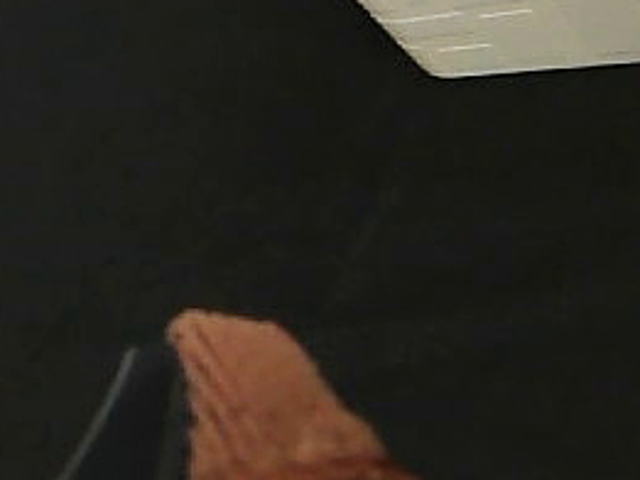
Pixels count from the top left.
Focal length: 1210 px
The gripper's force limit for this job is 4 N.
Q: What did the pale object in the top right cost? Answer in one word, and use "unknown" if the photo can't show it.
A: Unknown
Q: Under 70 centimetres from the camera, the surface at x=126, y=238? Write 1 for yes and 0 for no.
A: 0
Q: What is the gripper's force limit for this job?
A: The gripper's force limit is 4 N.
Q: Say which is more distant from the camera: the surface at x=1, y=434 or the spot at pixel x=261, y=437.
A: The surface at x=1, y=434.
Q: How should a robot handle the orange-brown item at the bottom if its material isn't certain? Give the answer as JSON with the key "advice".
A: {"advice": "Close the gripper slowly with light force, check that the hold is secure, then lift gently."}
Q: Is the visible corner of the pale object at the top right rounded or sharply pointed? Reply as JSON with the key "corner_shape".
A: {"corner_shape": "rounded"}
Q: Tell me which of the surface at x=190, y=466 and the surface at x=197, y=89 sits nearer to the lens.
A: The surface at x=190, y=466.
